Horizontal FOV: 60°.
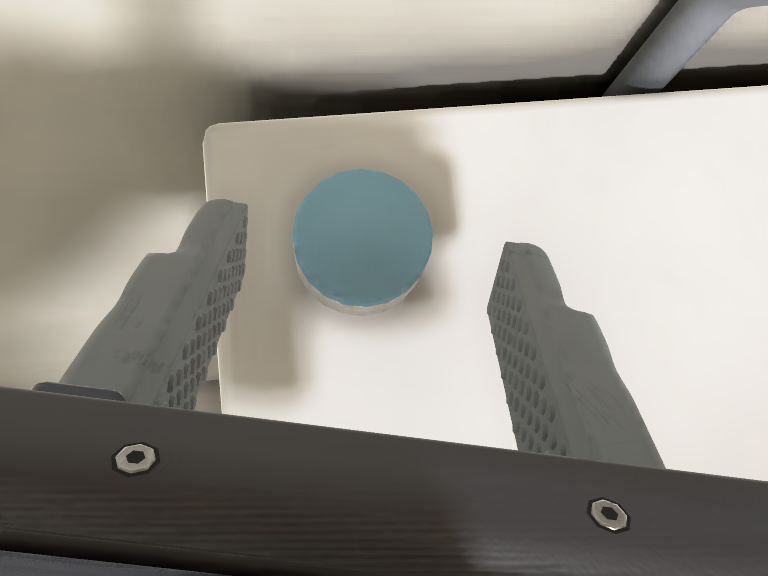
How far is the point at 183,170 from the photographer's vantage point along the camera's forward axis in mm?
296

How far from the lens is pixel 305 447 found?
7.4 centimetres

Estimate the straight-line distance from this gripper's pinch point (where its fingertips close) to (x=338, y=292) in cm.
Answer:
2.4

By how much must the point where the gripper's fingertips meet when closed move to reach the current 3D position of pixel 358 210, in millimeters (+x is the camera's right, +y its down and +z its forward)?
(-4, -15, 27)

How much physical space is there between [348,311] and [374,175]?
1.59 inches

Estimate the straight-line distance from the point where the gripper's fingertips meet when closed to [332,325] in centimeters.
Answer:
4.4

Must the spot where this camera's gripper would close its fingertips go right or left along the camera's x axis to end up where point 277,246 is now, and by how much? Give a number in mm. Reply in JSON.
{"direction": "left", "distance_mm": 30}

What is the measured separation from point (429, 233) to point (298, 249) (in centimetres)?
3.7

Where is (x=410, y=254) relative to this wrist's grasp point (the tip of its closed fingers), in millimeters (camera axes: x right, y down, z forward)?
(10, -2, 25)

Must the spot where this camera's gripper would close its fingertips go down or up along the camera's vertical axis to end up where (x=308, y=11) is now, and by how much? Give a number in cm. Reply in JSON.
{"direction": "up", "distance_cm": 7.6}

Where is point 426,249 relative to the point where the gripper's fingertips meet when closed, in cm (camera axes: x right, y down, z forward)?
(1.5, -0.4, 2.6)

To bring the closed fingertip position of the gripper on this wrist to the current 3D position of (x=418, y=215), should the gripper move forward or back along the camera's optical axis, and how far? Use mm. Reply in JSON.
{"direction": "forward", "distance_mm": 28}

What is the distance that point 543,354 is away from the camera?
121 mm

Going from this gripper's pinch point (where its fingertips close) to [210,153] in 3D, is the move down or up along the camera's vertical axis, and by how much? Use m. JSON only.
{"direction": "up", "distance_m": 0.035}

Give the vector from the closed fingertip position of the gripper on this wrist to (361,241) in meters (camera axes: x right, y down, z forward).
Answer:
(-0.003, -0.006, 0.024)

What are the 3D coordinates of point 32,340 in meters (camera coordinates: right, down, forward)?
(-0.311, 0.046, 0.593)

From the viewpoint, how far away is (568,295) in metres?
0.211

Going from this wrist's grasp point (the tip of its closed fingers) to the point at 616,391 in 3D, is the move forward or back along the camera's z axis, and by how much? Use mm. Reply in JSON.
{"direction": "back", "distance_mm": 50}

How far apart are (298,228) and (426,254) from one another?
0.120ft

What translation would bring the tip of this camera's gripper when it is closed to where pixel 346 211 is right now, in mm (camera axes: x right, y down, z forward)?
(-8, -14, 26)
